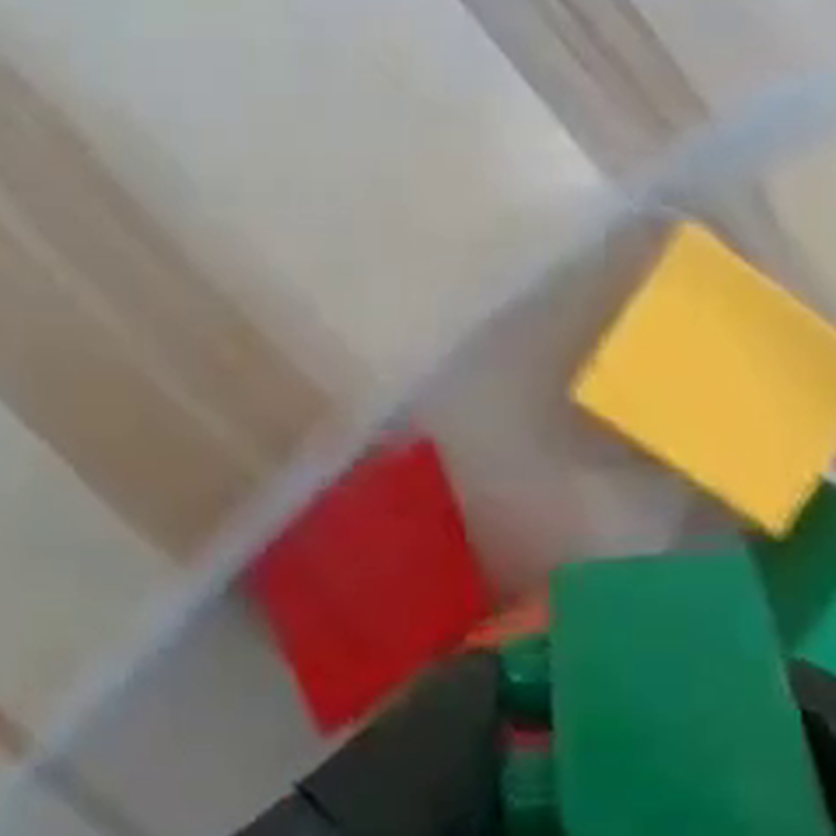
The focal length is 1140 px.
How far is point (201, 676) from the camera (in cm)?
19.0
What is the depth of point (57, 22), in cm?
15.8
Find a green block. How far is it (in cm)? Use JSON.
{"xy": [697, 760], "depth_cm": 8.4}
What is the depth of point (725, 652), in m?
0.09
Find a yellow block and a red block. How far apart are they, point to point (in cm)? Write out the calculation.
Yellow block: at (732, 379), depth ~ 16.5 cm
Red block: at (365, 575), depth ~ 17.6 cm
Offset in the image plane ~ 6.2 cm
Depth offset = 17.6 - 16.5 = 1.1 cm
Straight-line distance = sqrt(offset in the image plane**2 + depth offset**2) = sqrt(6.2**2 + 1.1**2) = 6.3 cm
